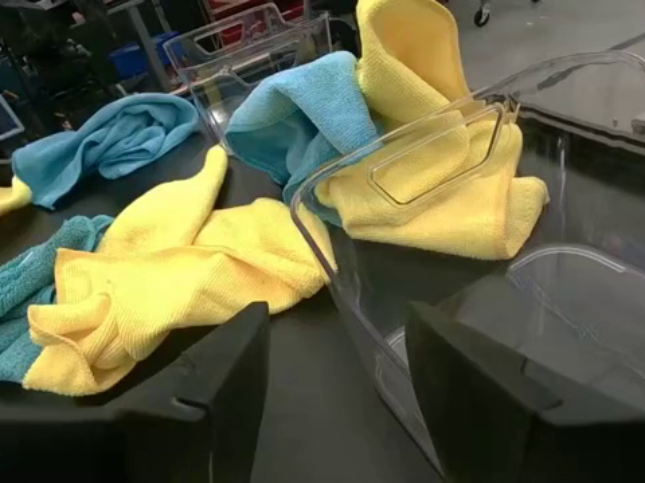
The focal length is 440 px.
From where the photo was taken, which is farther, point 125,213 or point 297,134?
point 125,213

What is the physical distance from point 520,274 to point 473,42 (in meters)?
3.231

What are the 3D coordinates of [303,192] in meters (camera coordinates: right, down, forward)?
(-0.015, -0.036, 0.321)

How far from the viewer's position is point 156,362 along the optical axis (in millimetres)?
264

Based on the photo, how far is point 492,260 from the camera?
26.4cm

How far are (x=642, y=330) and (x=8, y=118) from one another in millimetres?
2844

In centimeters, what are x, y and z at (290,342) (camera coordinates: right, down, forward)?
(-1.9, 5.9, 25.1)

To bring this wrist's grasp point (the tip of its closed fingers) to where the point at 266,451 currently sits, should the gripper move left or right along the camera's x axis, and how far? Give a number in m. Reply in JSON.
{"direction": "left", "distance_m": 0.031}

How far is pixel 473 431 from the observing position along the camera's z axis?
0.074 m

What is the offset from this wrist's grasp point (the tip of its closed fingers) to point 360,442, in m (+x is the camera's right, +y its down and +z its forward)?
(0.012, 0.070, 0.084)

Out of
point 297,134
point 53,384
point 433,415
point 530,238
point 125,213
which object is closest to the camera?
point 433,415

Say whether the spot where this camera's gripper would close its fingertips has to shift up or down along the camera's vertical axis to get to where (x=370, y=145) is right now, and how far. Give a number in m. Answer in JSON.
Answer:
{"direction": "up", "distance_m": 0.076}

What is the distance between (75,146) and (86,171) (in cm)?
3.6

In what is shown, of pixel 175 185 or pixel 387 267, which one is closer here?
pixel 387 267

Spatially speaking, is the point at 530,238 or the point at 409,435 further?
the point at 530,238

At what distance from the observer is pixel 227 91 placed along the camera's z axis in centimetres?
46.1

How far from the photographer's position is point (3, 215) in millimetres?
524

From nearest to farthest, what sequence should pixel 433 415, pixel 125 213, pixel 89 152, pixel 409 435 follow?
1. pixel 433 415
2. pixel 409 435
3. pixel 125 213
4. pixel 89 152

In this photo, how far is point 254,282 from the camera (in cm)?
27.4

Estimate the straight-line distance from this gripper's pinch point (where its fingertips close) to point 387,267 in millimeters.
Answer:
175

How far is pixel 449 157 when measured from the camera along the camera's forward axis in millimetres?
288

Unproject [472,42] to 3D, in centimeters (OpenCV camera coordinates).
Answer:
(102.4, -136.9, 302.9)

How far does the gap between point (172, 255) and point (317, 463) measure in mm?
173

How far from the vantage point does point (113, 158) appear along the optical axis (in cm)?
54.6

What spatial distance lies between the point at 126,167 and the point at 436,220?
0.420 m

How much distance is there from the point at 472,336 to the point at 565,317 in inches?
6.44

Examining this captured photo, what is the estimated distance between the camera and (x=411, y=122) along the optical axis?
0.271m
